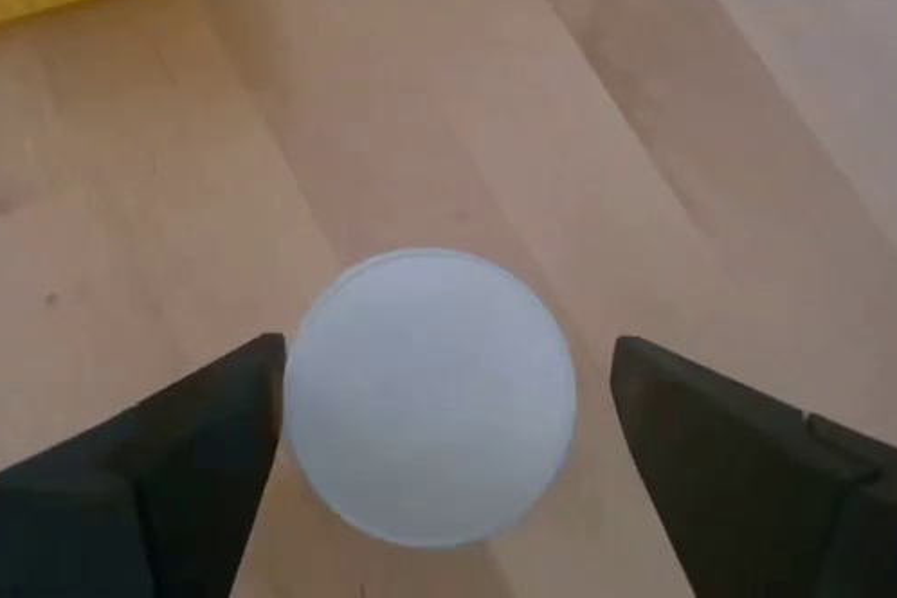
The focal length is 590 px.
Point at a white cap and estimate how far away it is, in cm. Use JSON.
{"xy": [431, 370], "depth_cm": 9.4}
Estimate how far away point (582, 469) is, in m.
0.150
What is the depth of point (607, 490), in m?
0.149
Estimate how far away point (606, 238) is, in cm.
16.4
